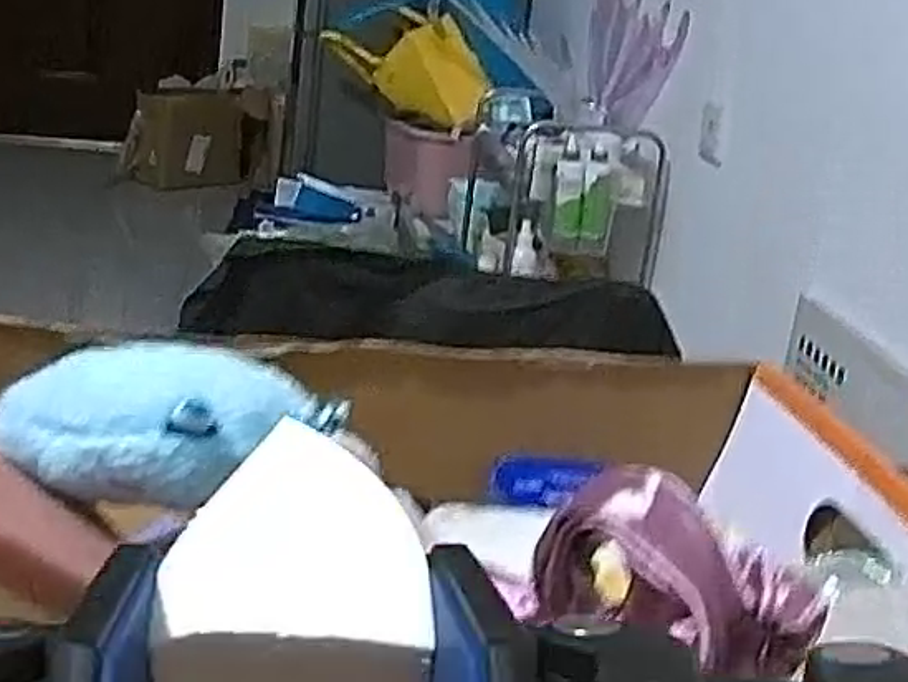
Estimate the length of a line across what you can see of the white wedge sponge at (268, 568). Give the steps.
Real span ≈ 2.8 cm
Endpoints: (161, 566), (427, 573)
Apparent span = √((427 - 161)² + (573 - 566)²) = 266 px
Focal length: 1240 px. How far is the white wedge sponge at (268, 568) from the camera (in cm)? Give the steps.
Distance = focal length · real span / apparent span = 1240 · 2.8 / 266 = 13.1 cm
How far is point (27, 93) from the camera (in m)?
4.77
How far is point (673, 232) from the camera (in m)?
1.96
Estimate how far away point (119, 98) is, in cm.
480.5
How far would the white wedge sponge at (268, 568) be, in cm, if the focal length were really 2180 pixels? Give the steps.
Distance = focal length · real span / apparent span = 2180 · 2.8 / 266 = 22.9 cm
